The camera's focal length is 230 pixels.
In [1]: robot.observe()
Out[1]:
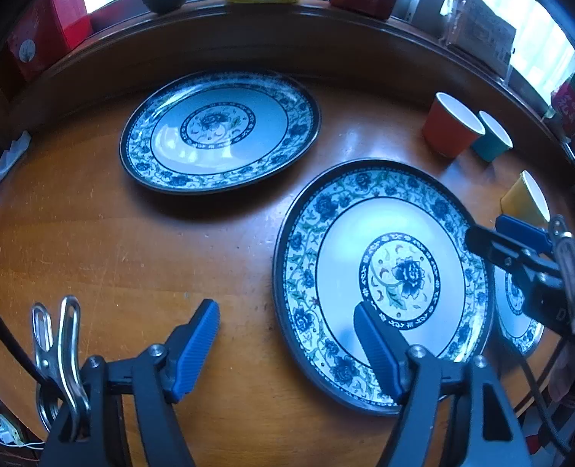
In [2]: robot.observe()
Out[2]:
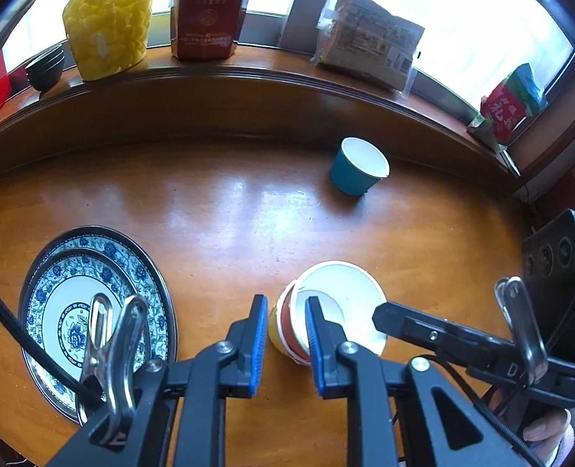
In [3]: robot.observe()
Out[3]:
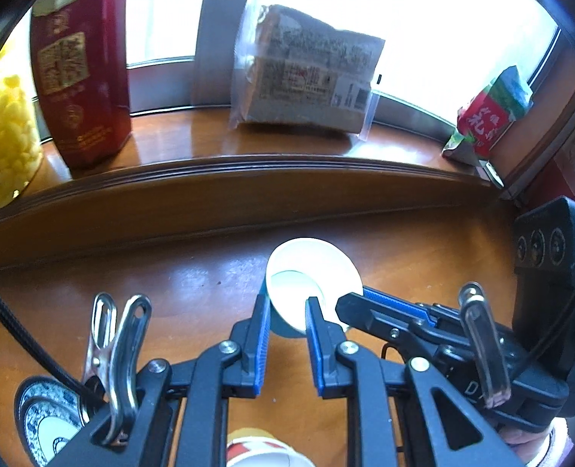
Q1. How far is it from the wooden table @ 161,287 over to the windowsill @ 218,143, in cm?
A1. Approximately 14.5cm

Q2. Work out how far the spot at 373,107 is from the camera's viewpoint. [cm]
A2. Approximately 22.1cm

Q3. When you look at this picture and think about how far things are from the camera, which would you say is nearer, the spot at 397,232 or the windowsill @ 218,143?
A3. The windowsill @ 218,143

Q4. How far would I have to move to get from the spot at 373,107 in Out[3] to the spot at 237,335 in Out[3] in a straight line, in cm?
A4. Approximately 25.3cm

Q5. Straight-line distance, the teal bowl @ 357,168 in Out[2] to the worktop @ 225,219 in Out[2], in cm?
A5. Approximately 14.8cm

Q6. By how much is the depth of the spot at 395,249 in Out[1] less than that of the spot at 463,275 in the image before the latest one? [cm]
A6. 12.9cm

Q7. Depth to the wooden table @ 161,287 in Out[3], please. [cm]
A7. Approximately 20.0cm

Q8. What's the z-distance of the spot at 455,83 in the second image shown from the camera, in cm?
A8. Approximately 32.8cm

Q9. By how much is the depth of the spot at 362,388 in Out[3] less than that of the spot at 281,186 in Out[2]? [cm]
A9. 19.8cm

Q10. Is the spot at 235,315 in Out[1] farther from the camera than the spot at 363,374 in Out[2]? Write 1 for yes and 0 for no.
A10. 1

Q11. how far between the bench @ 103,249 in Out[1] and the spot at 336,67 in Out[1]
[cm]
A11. Approximately 30.9cm

